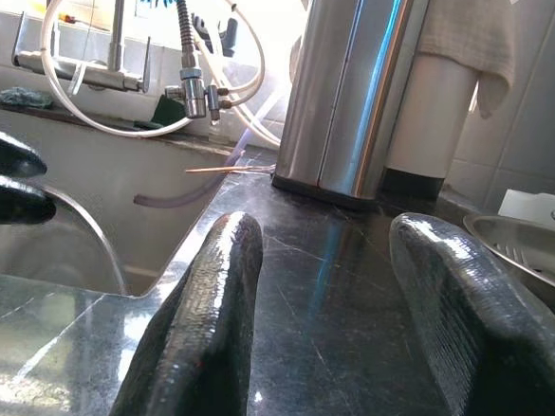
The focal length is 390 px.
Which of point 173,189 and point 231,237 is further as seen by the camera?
point 173,189

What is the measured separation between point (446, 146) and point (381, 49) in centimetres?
19.6

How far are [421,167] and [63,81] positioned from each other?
52.4 cm

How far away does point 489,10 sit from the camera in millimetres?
421

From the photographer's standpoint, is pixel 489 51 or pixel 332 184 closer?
pixel 332 184

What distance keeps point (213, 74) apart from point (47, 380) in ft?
1.531

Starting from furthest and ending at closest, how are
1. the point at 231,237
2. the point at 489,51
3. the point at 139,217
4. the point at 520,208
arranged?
the point at 139,217 > the point at 520,208 > the point at 489,51 > the point at 231,237

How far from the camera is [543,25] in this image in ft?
1.862

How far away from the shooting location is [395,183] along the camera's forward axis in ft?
1.581

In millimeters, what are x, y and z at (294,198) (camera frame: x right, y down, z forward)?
(17, -9, 364)

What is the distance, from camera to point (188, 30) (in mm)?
413

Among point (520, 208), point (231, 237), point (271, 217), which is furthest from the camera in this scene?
point (520, 208)

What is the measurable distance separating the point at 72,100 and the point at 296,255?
0.517 meters

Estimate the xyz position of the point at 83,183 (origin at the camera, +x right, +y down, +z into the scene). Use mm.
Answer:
(-297, -38, 580)

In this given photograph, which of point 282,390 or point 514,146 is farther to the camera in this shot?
point 514,146

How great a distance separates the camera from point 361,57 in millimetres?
337

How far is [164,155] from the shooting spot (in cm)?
56.8

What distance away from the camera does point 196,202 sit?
584 millimetres

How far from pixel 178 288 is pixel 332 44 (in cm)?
33.1

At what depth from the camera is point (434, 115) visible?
453mm

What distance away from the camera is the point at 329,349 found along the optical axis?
6.10 inches

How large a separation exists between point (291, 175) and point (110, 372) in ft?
0.929

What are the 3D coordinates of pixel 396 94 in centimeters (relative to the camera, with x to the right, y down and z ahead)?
(11.1, -10.6, 34.6)
